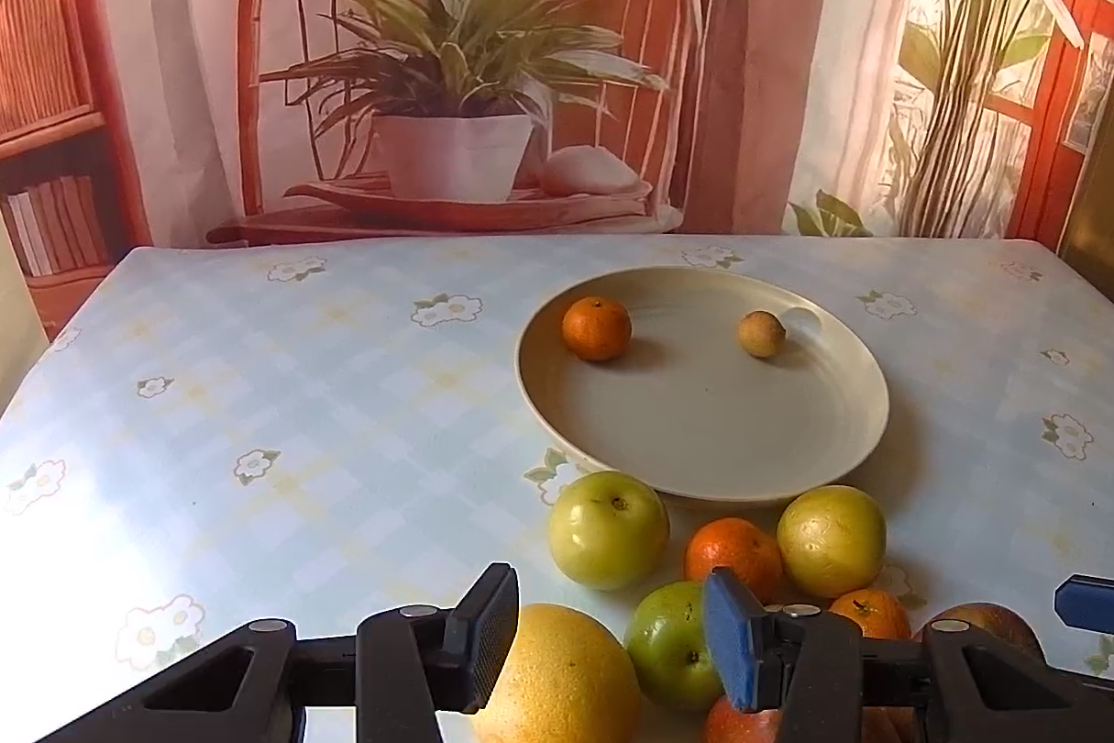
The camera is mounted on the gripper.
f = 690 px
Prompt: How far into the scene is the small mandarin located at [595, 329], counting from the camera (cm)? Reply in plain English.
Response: Looking through the camera, the small mandarin located at [595, 329] is about 36.3 cm away.

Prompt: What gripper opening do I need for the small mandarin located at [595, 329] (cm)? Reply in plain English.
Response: Width-wise, the small mandarin located at [595, 329] comes in at 3.9 cm.

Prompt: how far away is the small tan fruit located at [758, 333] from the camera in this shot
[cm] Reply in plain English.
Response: The small tan fruit located at [758, 333] has a depth from the camera of 38.1 cm.

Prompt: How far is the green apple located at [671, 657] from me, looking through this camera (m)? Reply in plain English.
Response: The range from the camera to the green apple located at [671, 657] is 0.212 m.

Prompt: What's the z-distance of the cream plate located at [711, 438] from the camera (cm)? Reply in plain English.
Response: Seen from the camera, the cream plate located at [711, 438] lies at a depth of 34.1 cm.

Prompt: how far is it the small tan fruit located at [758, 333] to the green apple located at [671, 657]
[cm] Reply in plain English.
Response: The direct distance between the small tan fruit located at [758, 333] and the green apple located at [671, 657] works out to 22.0 cm.

